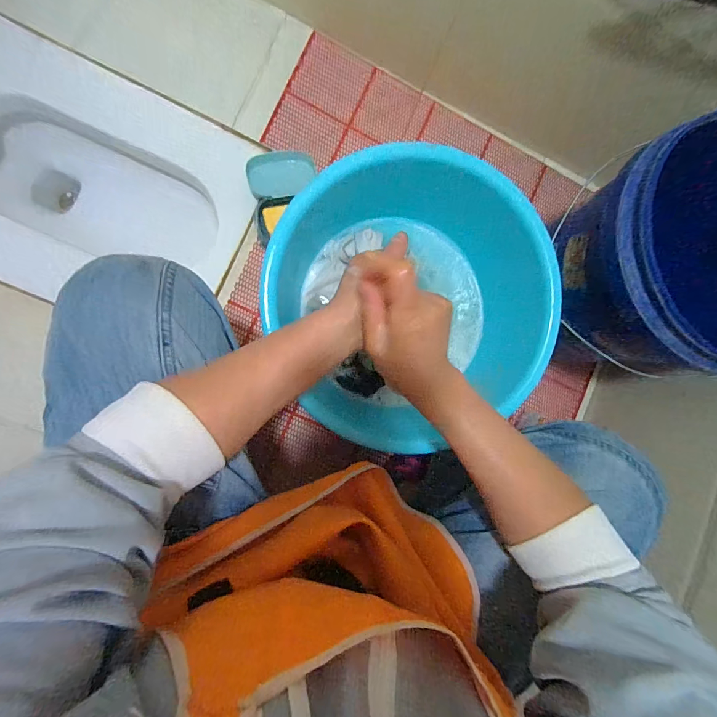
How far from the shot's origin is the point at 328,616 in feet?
0.688

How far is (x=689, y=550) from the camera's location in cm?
52.1

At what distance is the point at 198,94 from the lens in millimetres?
750

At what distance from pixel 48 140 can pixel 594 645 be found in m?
1.129

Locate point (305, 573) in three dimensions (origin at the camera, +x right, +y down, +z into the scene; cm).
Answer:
(-4.6, 18.9, 32.6)

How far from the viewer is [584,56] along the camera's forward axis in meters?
0.639

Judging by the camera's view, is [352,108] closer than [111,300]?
No

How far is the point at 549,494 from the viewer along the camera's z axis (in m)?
0.290

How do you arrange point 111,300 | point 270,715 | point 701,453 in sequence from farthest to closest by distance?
point 701,453 → point 111,300 → point 270,715

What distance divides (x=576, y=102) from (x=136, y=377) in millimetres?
869

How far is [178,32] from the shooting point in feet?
2.347

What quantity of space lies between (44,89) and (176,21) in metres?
0.282

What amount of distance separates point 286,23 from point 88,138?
1.501ft

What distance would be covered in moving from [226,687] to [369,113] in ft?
2.858

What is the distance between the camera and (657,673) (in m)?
0.204

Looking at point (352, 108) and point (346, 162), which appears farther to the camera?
point (352, 108)

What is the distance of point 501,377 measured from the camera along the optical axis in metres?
0.495

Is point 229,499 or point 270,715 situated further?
point 229,499

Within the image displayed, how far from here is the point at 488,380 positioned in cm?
51.1

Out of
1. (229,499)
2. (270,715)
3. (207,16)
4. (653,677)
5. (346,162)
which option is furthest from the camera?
(207,16)

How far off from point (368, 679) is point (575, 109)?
3.014ft

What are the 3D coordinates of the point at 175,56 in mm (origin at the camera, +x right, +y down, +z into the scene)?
(-359, -592, 726)

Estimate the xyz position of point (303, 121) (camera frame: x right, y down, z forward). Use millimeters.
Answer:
(-109, -468, 729)
